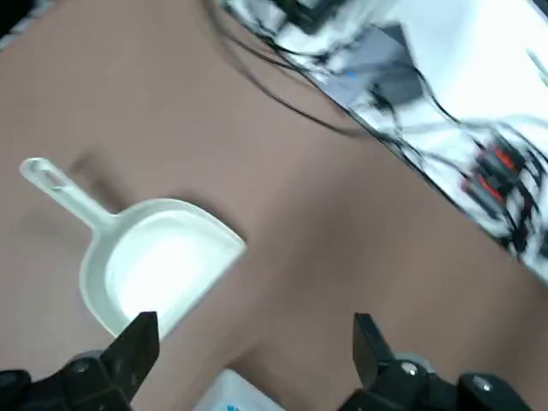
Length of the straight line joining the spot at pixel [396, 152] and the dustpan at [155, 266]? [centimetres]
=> around 46.9 centimetres
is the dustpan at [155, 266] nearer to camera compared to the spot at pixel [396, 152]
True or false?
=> true
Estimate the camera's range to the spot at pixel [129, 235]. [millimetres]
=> around 528 millimetres
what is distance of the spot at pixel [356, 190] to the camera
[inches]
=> around 23.5 inches
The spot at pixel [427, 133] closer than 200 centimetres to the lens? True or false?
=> true
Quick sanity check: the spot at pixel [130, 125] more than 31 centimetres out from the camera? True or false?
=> true
